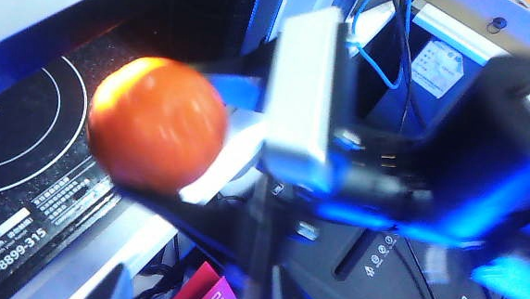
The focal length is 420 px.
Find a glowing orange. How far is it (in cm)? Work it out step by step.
Pixel: (157, 117)
Edge pixels: (90, 109), (224, 140)
Size in the image = √((224 − 90)² + (140 − 109)²) = 138 px
True size ≈ 7.3 cm
Distance = focal length × true size ÷ size in the image = 420 × 7.3 ÷ 138 = 22.2 cm
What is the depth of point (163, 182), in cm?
21.5
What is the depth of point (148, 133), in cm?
20.9
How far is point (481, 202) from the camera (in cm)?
18.7
